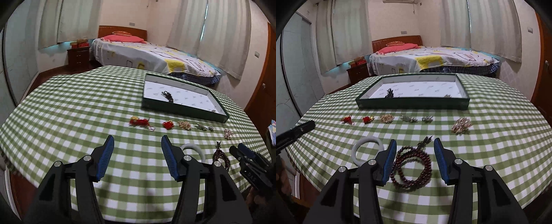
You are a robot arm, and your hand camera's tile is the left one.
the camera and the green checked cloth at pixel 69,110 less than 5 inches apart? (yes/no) No
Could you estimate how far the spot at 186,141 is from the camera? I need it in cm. 22.6 centimeters
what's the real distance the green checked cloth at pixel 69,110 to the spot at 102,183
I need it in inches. 8.3 inches
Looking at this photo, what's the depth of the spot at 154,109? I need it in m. 0.299 meters
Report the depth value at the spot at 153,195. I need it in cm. 12.8 centimeters
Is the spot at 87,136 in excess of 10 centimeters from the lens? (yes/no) Yes
